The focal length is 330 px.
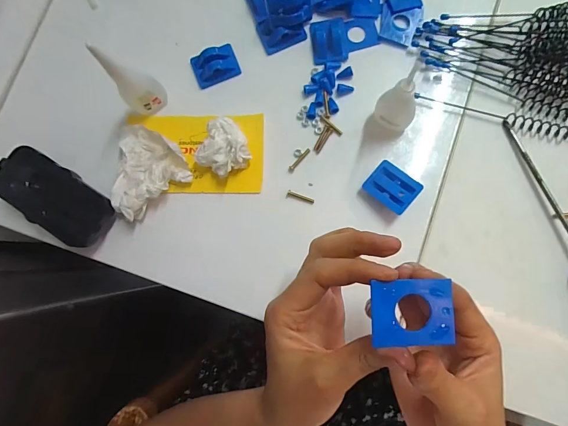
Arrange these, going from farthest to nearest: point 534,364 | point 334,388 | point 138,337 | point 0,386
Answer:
point 138,337, point 0,386, point 534,364, point 334,388

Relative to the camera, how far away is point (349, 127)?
1.039 ft

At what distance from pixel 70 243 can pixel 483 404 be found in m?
0.34

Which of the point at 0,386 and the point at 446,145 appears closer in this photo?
the point at 446,145

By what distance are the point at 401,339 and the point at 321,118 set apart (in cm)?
22.3

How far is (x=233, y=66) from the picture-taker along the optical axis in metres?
0.34

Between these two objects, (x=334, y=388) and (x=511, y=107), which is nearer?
(x=334, y=388)

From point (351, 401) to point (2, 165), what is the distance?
444mm

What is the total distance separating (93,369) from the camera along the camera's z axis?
1.671 ft

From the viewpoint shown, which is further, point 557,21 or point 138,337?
point 138,337

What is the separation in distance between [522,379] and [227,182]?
325mm

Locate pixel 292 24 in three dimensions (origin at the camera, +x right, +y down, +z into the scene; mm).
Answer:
(10, -182, 320)

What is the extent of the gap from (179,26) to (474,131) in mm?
310

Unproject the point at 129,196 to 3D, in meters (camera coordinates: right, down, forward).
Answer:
(-0.134, -0.014, 0.306)

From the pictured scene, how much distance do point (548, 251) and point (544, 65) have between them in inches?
6.80

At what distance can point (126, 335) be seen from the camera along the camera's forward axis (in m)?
0.56

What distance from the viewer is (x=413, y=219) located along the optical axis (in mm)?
300

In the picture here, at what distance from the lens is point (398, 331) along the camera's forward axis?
0.520ft

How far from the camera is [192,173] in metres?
0.32

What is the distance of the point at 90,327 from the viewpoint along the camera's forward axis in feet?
1.64

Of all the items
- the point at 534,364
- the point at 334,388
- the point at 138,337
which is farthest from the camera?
the point at 138,337

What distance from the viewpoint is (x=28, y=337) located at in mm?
412

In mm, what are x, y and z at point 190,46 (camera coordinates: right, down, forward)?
(-93, -169, 346)
